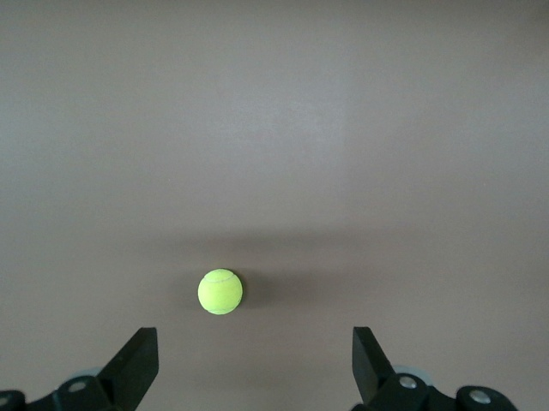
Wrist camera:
The surface at (x=282, y=394) sits 575 mm from the camera.
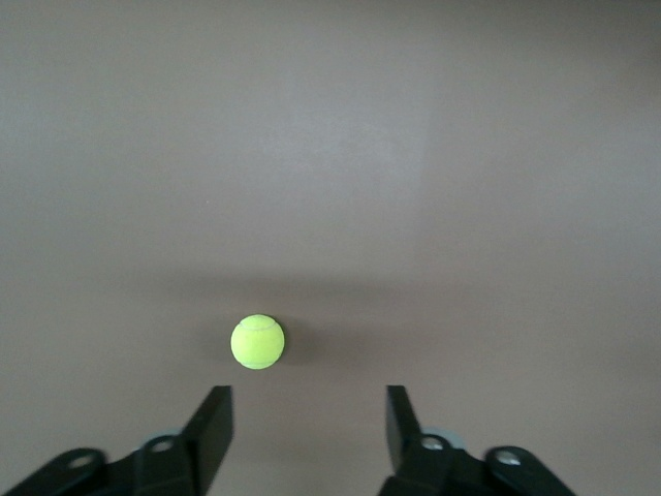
The surface at (x=504, y=260) sits 529 mm from the camera.
